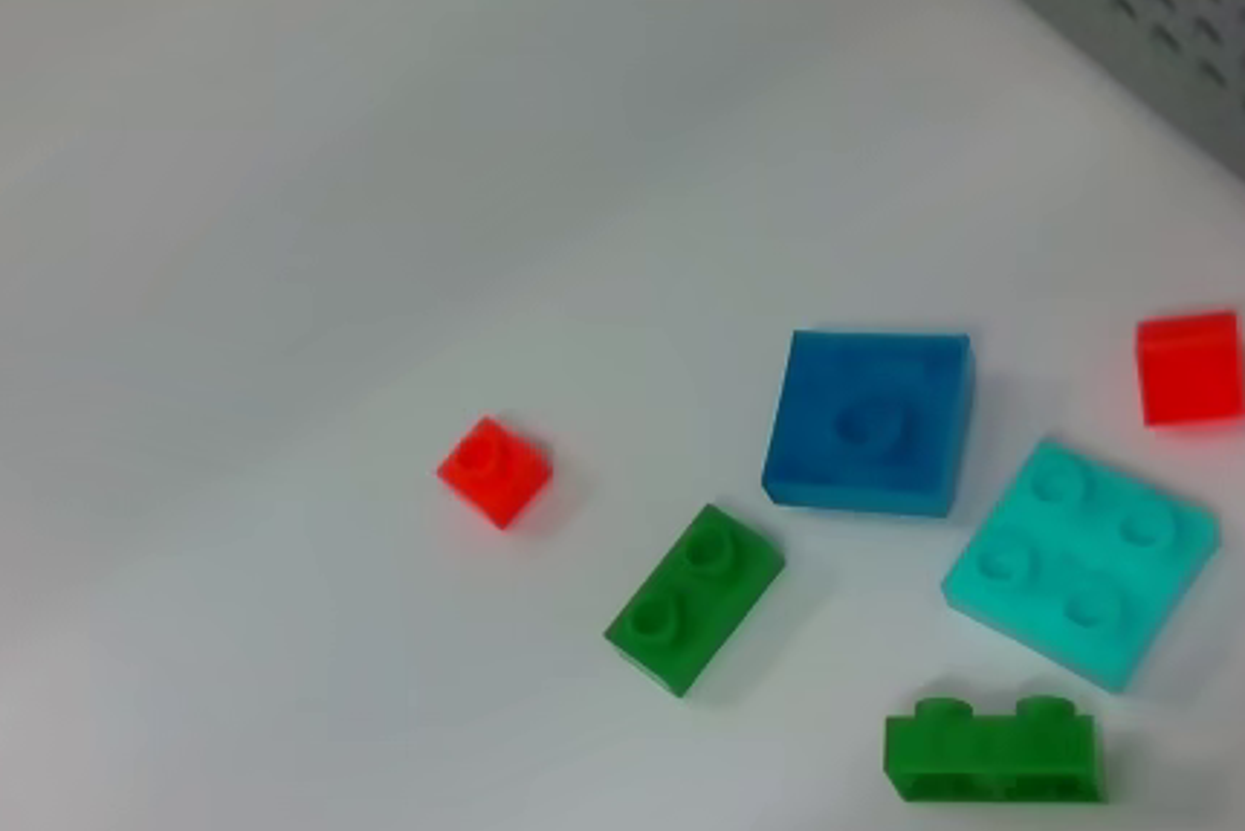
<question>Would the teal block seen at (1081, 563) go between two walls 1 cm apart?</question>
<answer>Nope</answer>
